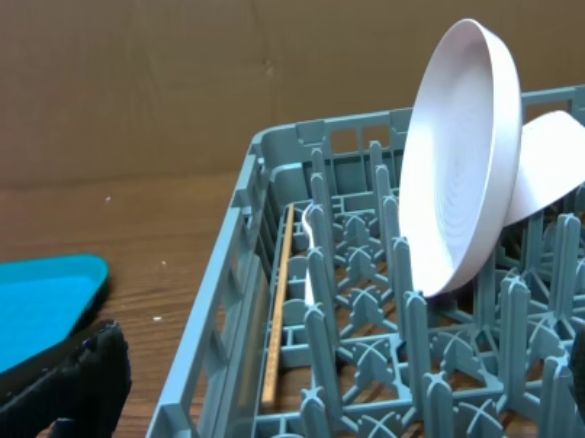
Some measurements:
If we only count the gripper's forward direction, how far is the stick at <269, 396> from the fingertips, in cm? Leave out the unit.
12
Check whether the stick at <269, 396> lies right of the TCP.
No
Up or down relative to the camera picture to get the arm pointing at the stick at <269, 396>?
down
